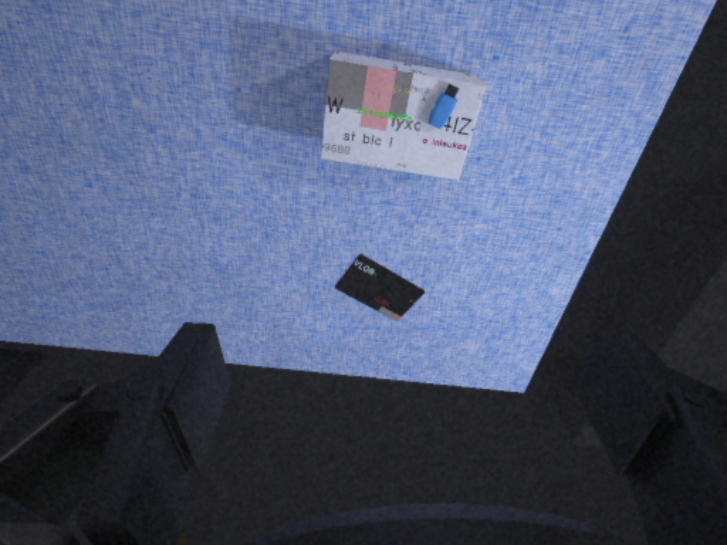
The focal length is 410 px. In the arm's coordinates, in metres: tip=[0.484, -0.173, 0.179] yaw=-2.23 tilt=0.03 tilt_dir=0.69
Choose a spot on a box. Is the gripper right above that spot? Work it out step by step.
Box: pixel (396, 115)
Where the gripper would land: (391, 124)
Offset right in the image ~ 0.004 m
Offset up in the image ~ 0.007 m
Image right, in the arm's axes = (cos(yaw), sin(yaw)) = (cos(-2.23), sin(-2.23)) = (-0.612, -0.790)
Image up, in the arm's axes = (-sin(yaw), cos(yaw)) = (0.790, -0.612)
Move = offset right * image right + offset up * image up = 0.004 * (-0.612, -0.790) + 0.007 * (0.790, -0.612) = (0.003, -0.007) m
New position = tip + move = (0.484, -0.173) + (0.003, -0.007) = (0.487, -0.180) m
Length of the move = sqrt(0.003**2 + (-0.007)**2) = 0.008 m
Lined up (within 0.02 m)? 0.008 < 0.02, so yes
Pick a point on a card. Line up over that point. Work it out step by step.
Card: pixel (379, 288)
Where the gripper would land: (391, 124)
Offset right in the image ~ -0.004 m
Offset up in the image ~ -0.187 m
Image right, in the arm's axes = (cos(yaw), sin(yaw)) = (cos(-2.23), sin(-2.23)) = (-0.612, -0.790)
Image up, in the arm's axes = (-sin(yaw), cos(yaw)) = (0.790, -0.612)
Move = offset right * image right + offset up * image up = -0.004 * (-0.612, -0.790) + (-0.187) * (0.790, -0.612) = (-0.145, 0.118) m
New position = tip + move = (0.484, -0.173) + (-0.145, 0.118) = (0.339, -0.055) m
Length of the move = sqrt((-0.145)**2 + 0.118**2) = 0.187 m
Lined up before moving (within 0.02 m)? 0.187 >= 0.02, so no
